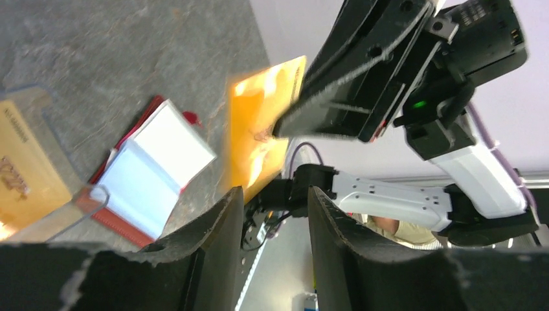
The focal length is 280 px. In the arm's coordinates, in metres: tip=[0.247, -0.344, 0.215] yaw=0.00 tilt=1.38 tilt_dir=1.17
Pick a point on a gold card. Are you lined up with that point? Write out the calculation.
Gold card: pixel (35, 192)
Going straight down, the gripper lands at: (60, 205)
Error right in the picture ≈ -0.028 m
Error up in the picture ≈ 0.007 m
Picture right, in the arm's axes = (cos(yaw), sin(yaw)) = (cos(0.00), sin(0.00)) = (1.000, 0.000)
Picture up, in the arm's axes = (-sin(yaw), cos(yaw)) = (0.000, 1.000)
Move = error right × picture right + error up × picture up = -0.028 × (1.000, 0.000) + 0.007 × (0.000, 1.000) = (-0.028, 0.007) m
New position = tip + move = (0.247, -0.344) + (-0.028, 0.007) = (0.219, -0.337) m
Distance to move = √((-0.028)² + 0.007²) = 0.029 m
Lined up (within 0.02 m)? 0.029 ≥ 0.02, so no
